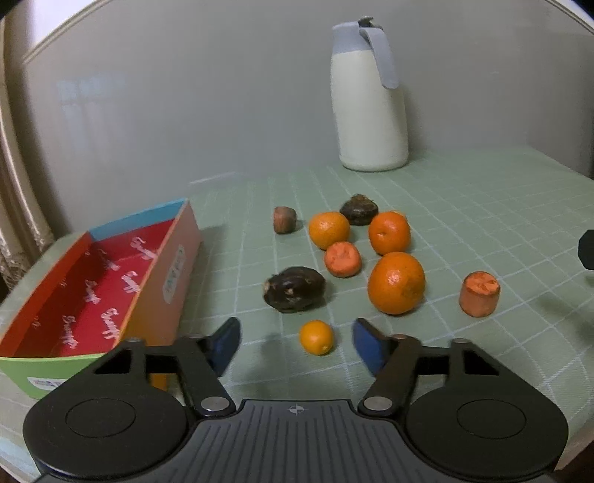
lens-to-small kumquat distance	17.0 cm
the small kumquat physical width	2.4 cm
